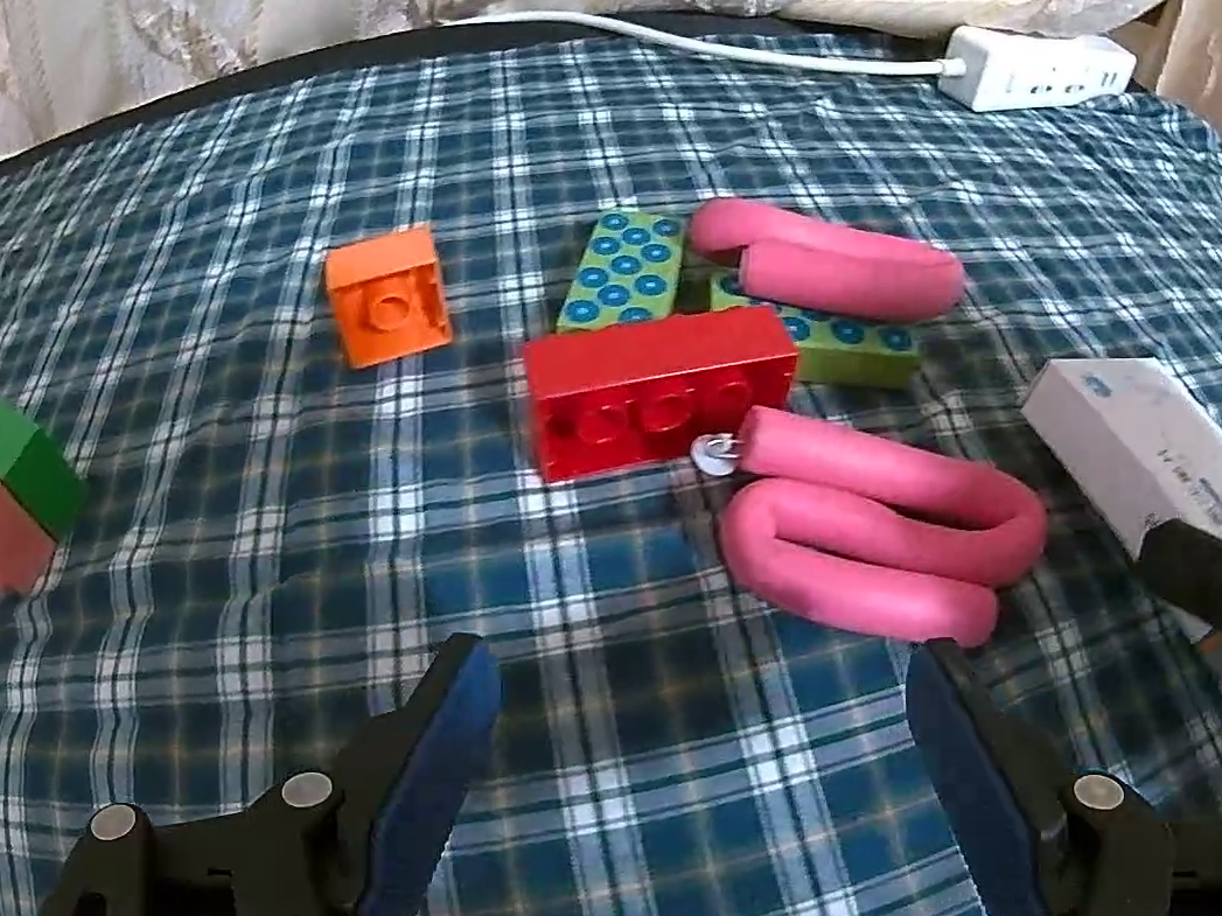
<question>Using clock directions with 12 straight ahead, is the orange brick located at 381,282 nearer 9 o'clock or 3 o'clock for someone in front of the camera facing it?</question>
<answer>3 o'clock</answer>
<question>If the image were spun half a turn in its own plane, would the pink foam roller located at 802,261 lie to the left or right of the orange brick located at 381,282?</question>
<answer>left</answer>
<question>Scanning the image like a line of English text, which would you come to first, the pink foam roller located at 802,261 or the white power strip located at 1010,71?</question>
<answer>the pink foam roller</answer>
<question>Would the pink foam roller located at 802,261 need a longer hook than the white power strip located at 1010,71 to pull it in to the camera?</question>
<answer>no</answer>
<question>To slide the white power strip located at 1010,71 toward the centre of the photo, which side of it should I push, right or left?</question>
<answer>right</answer>
